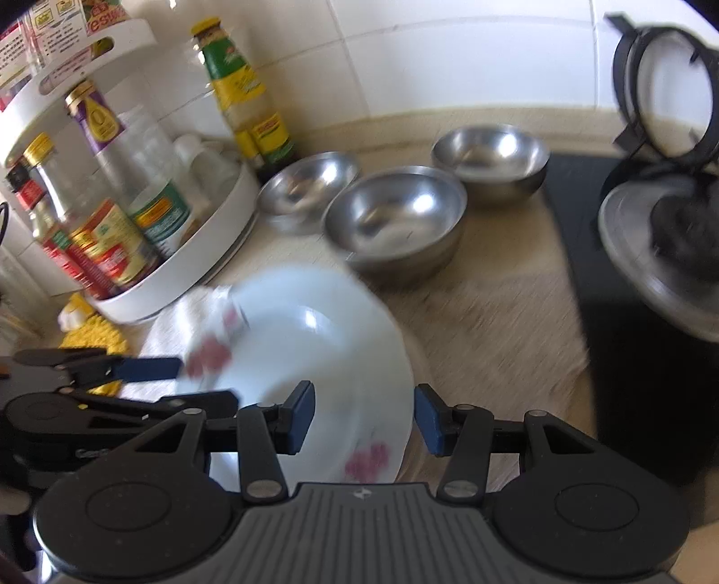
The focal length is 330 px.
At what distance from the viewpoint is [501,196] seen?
258 mm

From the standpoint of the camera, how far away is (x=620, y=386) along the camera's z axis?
16.2cm

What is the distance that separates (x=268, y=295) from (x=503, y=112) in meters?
0.377

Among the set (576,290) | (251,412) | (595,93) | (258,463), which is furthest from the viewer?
(595,93)

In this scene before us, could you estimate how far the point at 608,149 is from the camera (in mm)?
308

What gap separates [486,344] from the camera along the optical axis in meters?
0.214

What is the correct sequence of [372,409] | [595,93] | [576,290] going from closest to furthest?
[372,409]
[576,290]
[595,93]

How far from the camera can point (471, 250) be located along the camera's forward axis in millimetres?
270

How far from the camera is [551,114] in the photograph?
0.328 metres

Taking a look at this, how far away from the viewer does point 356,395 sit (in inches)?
6.39

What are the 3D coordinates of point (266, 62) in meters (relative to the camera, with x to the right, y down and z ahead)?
(-0.129, -0.344, 0.357)

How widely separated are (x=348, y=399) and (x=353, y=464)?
33mm

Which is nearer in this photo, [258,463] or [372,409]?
[258,463]

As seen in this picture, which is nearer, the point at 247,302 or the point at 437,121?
the point at 247,302

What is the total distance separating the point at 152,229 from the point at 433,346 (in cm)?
30.0

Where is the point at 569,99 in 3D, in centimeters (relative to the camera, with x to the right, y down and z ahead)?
(27.8, -28.0, 31.3)

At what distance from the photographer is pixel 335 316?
6.86 inches

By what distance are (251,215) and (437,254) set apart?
0.272m

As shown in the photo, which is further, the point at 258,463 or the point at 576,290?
the point at 576,290

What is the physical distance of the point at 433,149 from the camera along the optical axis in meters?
0.297

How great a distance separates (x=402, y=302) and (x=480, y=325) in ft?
0.207

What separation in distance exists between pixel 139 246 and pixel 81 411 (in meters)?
0.257

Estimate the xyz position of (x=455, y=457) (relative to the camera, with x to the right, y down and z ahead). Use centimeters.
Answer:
(2.1, 3.2, 6.6)
